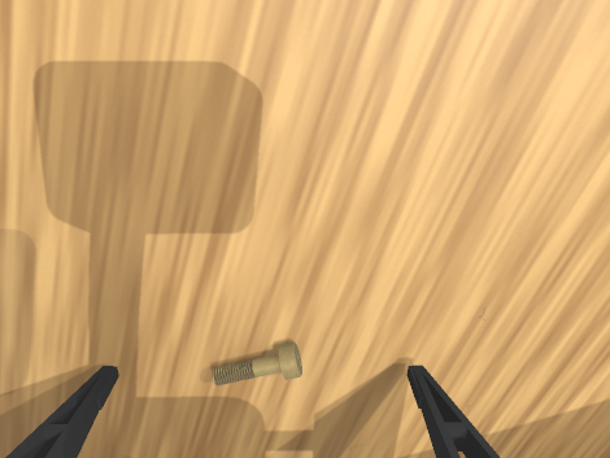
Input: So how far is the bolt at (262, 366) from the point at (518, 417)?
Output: 10.0 cm
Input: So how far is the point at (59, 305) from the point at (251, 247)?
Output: 6.6 cm
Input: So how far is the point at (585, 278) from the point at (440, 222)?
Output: 5.3 cm
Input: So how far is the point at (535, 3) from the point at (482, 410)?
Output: 13.4 cm
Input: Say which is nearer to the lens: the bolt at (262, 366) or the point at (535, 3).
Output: the point at (535, 3)
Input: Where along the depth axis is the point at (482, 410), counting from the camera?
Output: 15.6 cm
